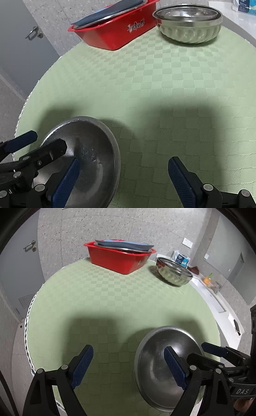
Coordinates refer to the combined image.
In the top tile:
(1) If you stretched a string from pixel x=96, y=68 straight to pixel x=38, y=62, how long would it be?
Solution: 119.8 centimeters.
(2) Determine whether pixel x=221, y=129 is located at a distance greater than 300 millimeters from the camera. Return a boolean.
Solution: False
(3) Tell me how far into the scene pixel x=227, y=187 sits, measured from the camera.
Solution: 9.9 centimeters.
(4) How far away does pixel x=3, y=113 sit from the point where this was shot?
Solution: 114.9 centimeters.
